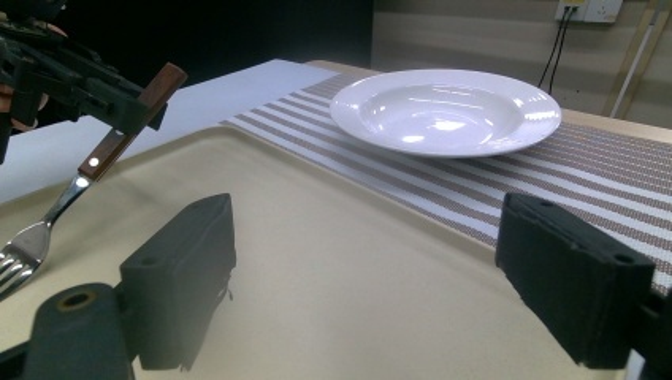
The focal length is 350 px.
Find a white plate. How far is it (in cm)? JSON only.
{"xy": [425, 113], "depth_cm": 37.9}
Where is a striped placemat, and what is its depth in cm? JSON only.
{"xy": [598, 170], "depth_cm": 28.2}
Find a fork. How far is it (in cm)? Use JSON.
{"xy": [24, 252], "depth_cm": 22.2}
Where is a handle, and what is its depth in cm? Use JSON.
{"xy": [168, 79], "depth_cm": 23.2}
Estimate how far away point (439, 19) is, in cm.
145.0
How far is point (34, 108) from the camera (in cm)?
20.5
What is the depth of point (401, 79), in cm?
41.0
